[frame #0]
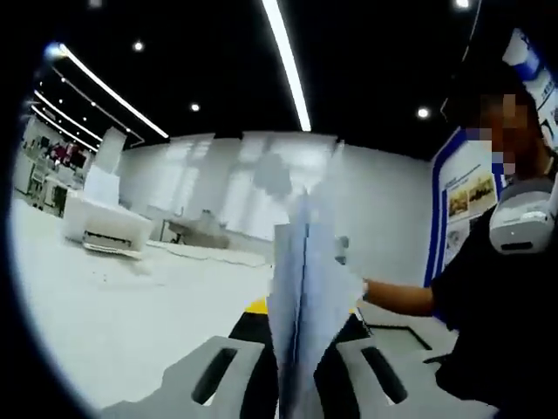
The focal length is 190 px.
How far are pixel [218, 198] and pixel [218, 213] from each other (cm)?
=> 26 cm
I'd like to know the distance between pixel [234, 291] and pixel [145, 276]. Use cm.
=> 31 cm
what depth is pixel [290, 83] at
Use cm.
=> 172 cm
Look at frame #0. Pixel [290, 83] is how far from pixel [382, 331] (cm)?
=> 324 cm
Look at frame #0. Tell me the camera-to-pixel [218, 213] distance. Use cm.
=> 283 cm
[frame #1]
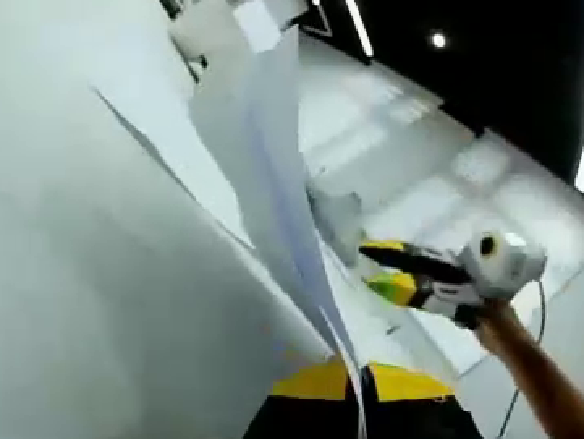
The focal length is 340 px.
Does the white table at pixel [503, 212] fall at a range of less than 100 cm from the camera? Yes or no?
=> no
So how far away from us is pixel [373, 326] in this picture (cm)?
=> 96 cm
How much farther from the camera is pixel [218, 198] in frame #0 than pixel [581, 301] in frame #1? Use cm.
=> 112 cm
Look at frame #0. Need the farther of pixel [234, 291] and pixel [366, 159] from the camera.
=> pixel [366, 159]
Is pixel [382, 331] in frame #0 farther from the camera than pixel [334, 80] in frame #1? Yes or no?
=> no
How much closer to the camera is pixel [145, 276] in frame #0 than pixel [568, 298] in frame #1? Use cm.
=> 147 cm
